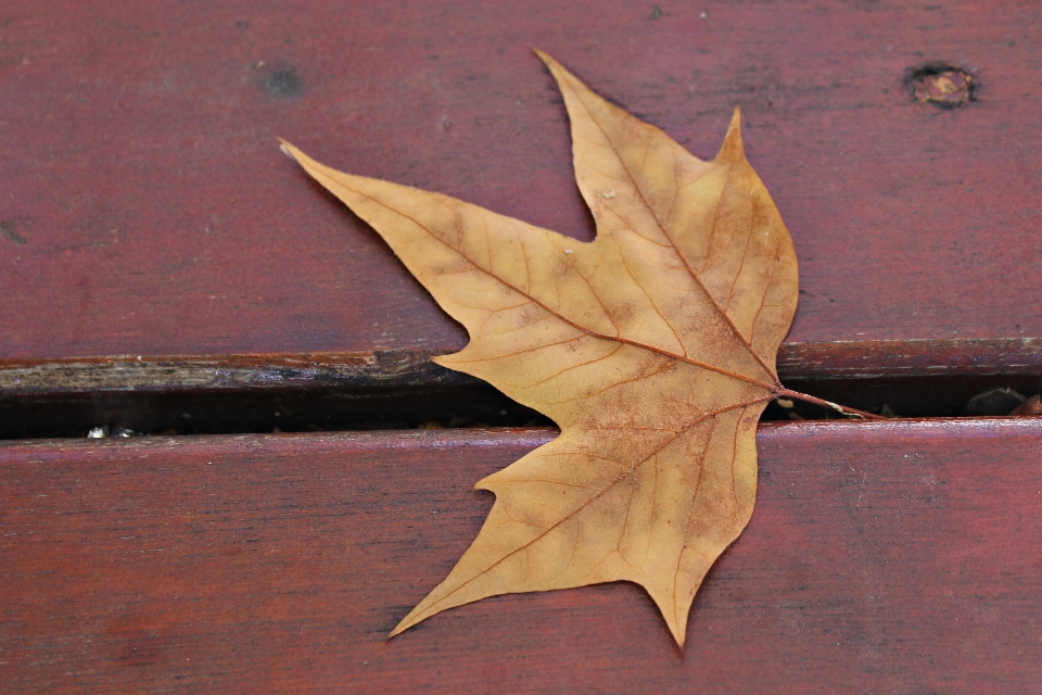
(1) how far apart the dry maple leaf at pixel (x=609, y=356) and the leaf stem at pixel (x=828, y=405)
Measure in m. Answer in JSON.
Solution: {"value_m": 0.051}
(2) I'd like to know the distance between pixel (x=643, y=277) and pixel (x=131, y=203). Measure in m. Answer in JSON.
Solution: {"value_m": 0.128}
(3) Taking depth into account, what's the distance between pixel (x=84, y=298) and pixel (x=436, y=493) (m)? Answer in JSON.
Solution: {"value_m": 0.099}
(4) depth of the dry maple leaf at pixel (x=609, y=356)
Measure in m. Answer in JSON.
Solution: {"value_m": 0.184}
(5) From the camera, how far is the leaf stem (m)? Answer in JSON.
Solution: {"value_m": 0.188}
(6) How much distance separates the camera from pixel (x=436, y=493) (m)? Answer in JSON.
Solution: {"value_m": 0.194}
